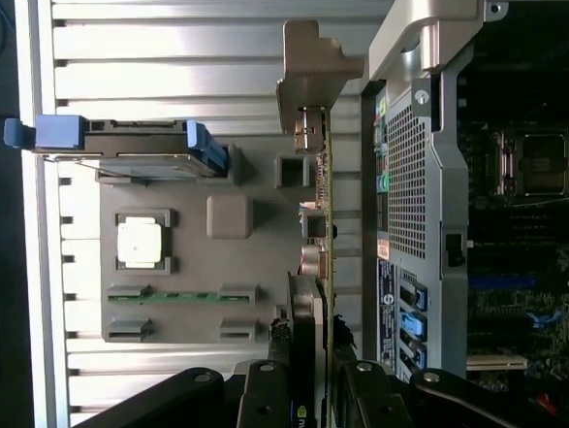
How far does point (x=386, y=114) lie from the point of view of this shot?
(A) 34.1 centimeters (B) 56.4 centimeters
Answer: (A) 34.1 centimeters
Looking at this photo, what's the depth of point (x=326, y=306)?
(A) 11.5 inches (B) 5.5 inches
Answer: (B) 5.5 inches
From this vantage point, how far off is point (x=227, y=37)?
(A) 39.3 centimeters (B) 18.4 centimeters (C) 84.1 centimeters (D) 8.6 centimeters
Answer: (A) 39.3 centimeters
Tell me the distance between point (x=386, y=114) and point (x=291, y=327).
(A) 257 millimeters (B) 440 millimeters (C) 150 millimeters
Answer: (A) 257 millimeters
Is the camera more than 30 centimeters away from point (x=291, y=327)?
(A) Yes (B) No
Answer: (B) No
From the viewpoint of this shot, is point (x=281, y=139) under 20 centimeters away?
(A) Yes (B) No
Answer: (B) No
